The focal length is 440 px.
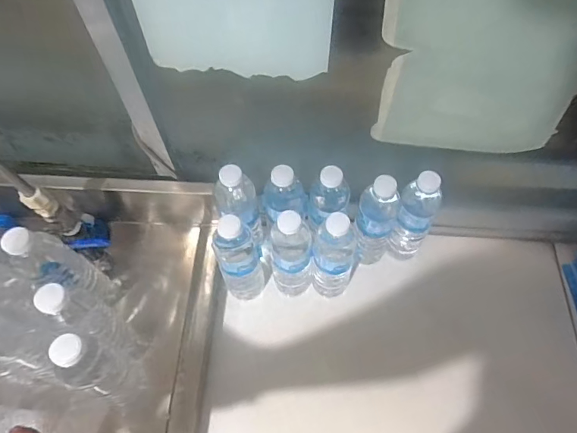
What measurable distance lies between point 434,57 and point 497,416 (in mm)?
534

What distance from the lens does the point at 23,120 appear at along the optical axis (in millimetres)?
692

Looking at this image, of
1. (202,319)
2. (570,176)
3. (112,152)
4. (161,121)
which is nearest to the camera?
(161,121)

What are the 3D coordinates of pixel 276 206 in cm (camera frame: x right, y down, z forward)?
(-1.7, -1.5, 66.6)

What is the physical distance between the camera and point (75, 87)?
2.015 feet

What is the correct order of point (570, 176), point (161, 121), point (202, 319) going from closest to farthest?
1. point (161, 121)
2. point (202, 319)
3. point (570, 176)

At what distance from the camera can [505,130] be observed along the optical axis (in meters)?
0.565

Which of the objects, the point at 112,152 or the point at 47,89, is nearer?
the point at 47,89

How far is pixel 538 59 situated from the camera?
0.475 m

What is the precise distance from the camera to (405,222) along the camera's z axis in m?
0.662

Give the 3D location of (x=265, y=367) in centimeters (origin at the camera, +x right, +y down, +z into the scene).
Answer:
(-3.3, 22.9, 67.4)

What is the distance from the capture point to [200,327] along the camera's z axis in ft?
2.221

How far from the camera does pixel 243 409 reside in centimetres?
65.4

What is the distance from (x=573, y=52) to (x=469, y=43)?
114 mm

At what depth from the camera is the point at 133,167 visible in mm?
779

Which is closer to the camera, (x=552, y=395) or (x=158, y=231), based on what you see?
(x=552, y=395)

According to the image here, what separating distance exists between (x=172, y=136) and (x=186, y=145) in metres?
0.025

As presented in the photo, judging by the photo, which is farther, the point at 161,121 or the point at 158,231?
the point at 158,231

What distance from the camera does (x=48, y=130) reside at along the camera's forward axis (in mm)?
707

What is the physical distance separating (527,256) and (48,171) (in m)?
0.871

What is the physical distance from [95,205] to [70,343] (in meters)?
0.347

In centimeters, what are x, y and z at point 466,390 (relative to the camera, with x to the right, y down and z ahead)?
(27.3, 26.6, 65.9)

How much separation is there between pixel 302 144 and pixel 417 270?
0.314 meters
